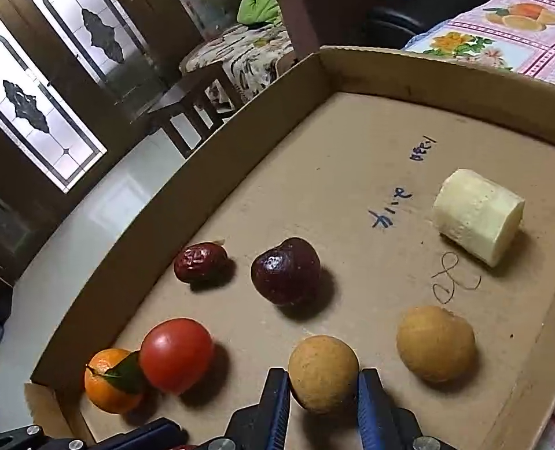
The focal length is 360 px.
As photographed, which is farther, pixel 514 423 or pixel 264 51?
pixel 264 51

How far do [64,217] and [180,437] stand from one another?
123.91 inches

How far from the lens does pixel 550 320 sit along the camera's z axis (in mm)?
102

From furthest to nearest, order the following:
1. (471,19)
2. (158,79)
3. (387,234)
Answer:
(158,79) → (471,19) → (387,234)

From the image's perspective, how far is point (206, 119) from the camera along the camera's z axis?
205.5 centimetres

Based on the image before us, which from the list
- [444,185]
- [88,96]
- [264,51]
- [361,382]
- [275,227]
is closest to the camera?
[361,382]

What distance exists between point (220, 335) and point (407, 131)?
0.158 meters

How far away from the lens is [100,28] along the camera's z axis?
7.304 ft

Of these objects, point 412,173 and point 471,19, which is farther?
point 471,19

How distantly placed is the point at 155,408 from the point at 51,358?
0.078 m

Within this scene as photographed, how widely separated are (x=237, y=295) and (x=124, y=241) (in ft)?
0.254

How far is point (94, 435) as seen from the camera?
0.525 ft

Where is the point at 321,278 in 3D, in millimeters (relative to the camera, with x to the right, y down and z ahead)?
(20, 24, 161)

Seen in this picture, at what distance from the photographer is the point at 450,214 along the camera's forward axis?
0.131m

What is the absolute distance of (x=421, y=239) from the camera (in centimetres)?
15.2

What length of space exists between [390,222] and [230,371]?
0.336 ft

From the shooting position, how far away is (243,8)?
2152 millimetres

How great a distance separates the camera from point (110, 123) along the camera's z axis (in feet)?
8.688

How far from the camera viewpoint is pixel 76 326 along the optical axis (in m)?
0.181

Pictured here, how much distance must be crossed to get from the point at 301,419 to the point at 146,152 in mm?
2792

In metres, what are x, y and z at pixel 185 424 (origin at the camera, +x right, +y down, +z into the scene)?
(-0.045, 0.089, 0.142)

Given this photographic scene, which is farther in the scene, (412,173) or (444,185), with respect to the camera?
(412,173)

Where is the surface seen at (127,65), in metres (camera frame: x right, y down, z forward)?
(-1.229, -1.329, 2.512)
